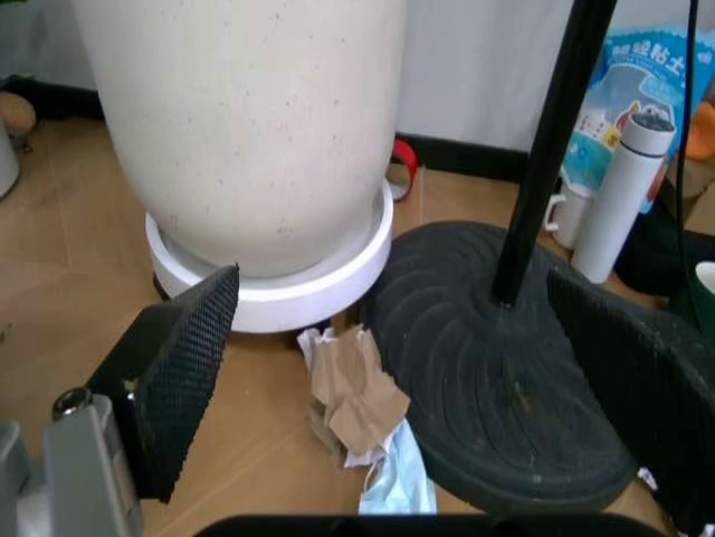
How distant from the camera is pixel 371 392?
39.8 cm

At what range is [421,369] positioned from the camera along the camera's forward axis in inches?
18.55

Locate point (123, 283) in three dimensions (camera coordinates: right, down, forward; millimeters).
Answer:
(-399, 17, 619)

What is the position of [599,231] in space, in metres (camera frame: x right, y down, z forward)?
(0.432, -0.052, 0.621)

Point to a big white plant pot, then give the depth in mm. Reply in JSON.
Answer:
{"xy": [257, 134], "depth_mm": 358}

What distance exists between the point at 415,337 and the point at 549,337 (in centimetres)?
19.2

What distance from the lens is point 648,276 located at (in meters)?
0.638

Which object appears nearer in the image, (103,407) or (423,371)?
(103,407)

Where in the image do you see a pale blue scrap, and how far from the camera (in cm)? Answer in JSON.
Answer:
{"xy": [397, 483], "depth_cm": 39.4}

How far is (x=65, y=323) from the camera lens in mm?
560

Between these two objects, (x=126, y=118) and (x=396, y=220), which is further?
(x=396, y=220)

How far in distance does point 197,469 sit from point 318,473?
148mm

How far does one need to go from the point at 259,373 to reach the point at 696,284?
2.227 ft

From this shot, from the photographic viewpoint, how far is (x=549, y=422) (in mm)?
437

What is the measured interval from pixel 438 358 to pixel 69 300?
1.962 ft

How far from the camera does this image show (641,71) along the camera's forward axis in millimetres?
647

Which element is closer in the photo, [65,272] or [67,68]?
[65,272]

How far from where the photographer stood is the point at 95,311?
577 millimetres

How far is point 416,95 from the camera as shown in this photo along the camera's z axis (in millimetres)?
841
